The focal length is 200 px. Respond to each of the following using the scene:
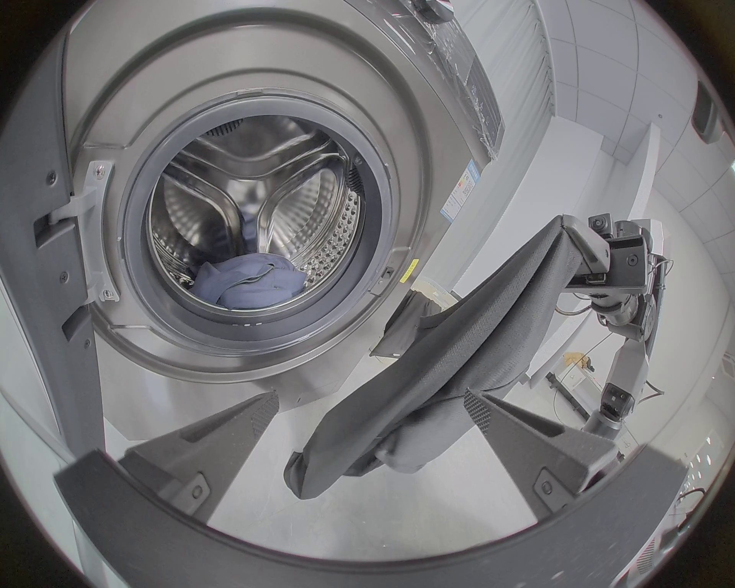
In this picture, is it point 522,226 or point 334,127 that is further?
point 522,226

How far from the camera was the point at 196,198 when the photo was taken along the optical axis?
0.307 meters

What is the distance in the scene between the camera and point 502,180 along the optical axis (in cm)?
154.5

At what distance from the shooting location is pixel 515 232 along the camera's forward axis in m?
1.867

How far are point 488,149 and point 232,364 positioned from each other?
55.0cm

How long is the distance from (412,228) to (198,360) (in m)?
0.386

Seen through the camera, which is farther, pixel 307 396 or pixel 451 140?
pixel 307 396

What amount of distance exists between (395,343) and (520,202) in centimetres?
232.5

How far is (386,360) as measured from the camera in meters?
0.718

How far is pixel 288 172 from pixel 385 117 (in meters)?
0.300

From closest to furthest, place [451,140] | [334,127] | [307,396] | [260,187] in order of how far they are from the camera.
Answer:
[334,127] → [451,140] → [260,187] → [307,396]

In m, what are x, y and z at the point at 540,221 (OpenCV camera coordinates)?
(1.910, -0.799, 1.677)

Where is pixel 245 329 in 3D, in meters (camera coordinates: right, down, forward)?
(-0.194, 0.057, 0.283)

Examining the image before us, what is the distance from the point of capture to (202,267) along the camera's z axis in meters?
0.331

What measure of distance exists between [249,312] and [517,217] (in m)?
2.598

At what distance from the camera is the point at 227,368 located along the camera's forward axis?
0.262 meters

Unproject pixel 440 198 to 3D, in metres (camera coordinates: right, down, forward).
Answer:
(0.117, -0.154, 0.289)

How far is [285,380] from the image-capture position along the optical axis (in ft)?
1.193

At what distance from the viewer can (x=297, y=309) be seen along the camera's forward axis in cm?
35.0

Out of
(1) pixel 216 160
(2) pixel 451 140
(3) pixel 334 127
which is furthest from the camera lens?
(1) pixel 216 160

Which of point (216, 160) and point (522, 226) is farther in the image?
point (522, 226)

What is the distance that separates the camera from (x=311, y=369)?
399mm

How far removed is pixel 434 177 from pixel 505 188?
2168 millimetres
